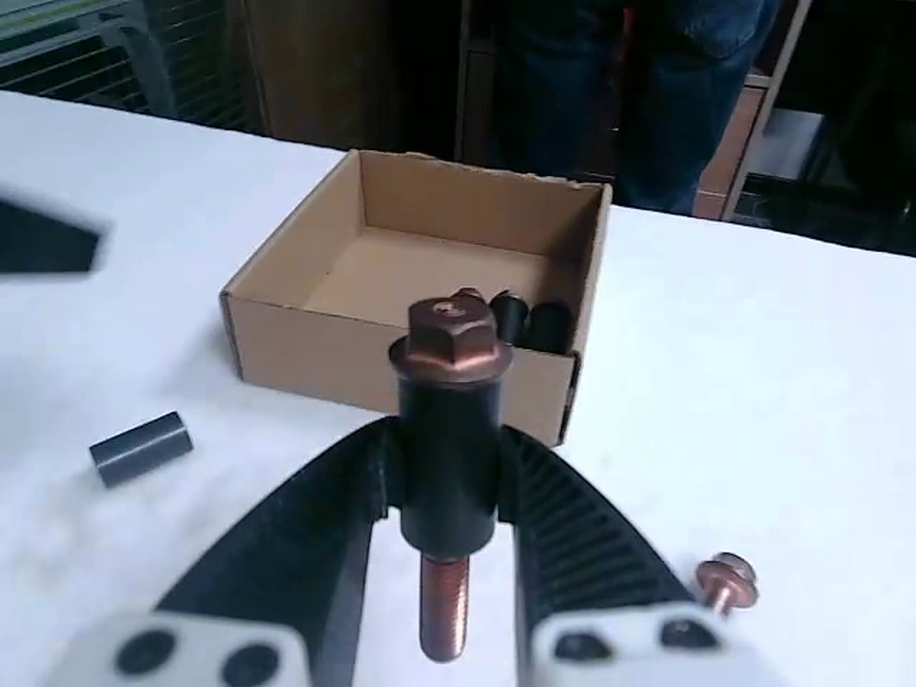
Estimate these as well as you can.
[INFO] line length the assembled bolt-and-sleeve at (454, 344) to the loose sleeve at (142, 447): 0.19 metres
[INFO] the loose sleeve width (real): 0.02 metres
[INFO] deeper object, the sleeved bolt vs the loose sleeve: The loose sleeve
